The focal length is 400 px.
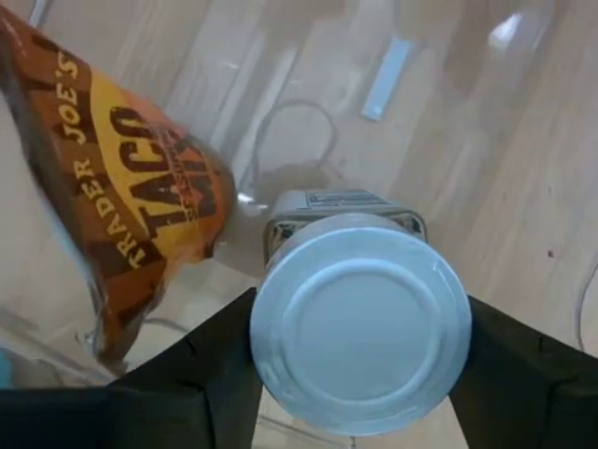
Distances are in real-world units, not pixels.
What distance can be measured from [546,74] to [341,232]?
0.175m

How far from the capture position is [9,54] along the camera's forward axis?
0.077 meters

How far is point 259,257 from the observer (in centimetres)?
19.5

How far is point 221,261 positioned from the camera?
7.64 inches

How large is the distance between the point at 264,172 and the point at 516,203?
125 mm

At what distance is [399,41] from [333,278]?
151 mm

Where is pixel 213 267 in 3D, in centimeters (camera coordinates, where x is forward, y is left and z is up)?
(19.4, 4.1, -2.1)

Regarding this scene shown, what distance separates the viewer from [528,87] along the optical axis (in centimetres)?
19.1

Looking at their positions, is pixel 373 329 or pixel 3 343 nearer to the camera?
pixel 373 329

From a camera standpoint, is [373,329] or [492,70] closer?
[373,329]

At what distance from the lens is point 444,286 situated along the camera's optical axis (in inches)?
3.05

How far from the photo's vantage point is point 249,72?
186 mm

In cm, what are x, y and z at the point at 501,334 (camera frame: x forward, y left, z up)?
(7.3, -3.7, -2.0)

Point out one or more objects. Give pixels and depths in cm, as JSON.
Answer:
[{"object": "white-capped spice jar", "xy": [360, 321], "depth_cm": 7.7}]

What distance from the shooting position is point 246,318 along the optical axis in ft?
0.277

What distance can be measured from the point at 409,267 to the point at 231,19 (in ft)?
0.510

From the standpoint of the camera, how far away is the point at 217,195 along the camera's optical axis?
0.500ft

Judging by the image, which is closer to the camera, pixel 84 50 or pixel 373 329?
pixel 373 329
